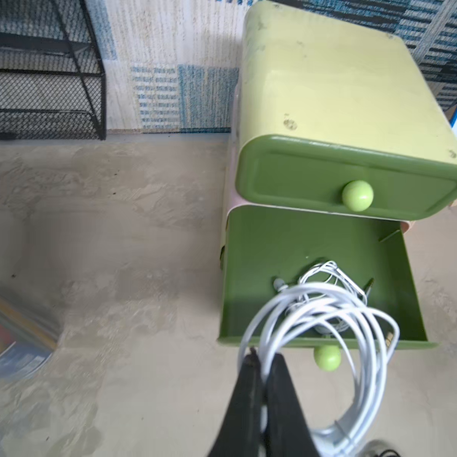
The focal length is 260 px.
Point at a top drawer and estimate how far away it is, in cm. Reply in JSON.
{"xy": [342, 118], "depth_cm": 17.9}
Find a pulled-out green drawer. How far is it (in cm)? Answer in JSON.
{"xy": [279, 240], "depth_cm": 28.9}
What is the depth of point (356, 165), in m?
0.179
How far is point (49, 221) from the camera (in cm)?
33.4
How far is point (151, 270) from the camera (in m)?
0.330
